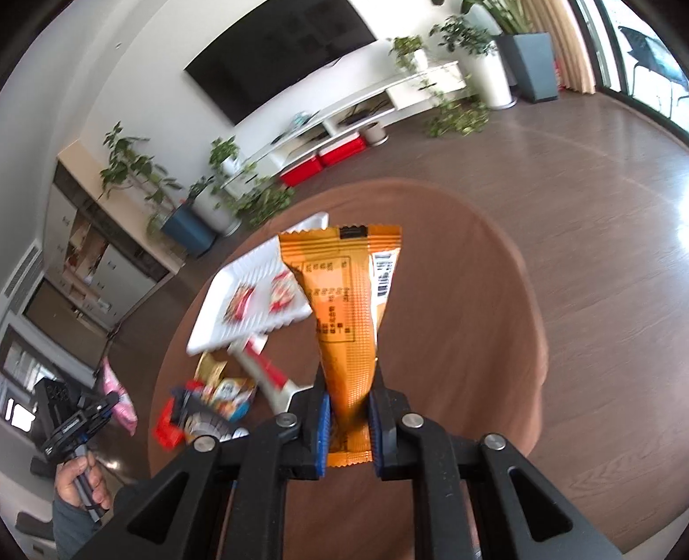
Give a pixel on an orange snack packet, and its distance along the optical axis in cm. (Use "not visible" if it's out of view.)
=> (347,303), 9 centimetres
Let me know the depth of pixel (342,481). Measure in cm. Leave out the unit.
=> 17
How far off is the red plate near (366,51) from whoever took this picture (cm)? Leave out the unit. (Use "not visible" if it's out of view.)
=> not visible
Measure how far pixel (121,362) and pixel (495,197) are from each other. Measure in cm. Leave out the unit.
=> 415
